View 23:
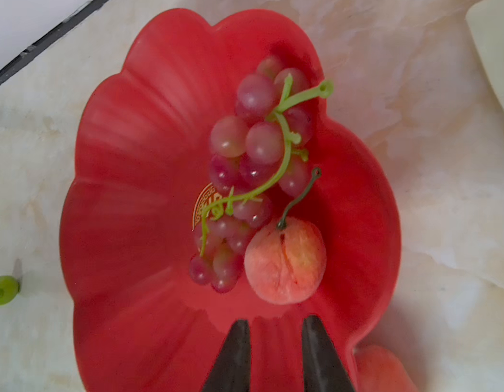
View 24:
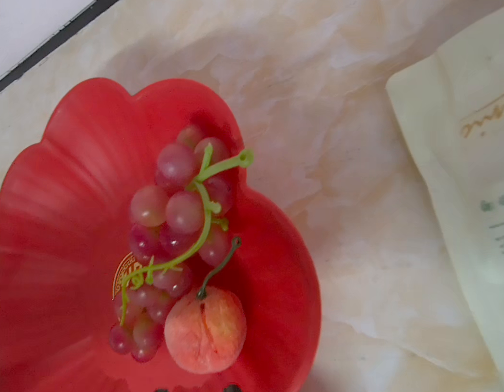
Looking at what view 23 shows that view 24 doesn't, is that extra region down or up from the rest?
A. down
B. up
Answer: A. down
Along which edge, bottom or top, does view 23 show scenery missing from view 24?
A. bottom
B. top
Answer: A. bottom
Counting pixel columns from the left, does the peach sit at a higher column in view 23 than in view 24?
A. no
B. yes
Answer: B. yes
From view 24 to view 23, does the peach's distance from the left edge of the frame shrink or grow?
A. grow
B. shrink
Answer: A. grow
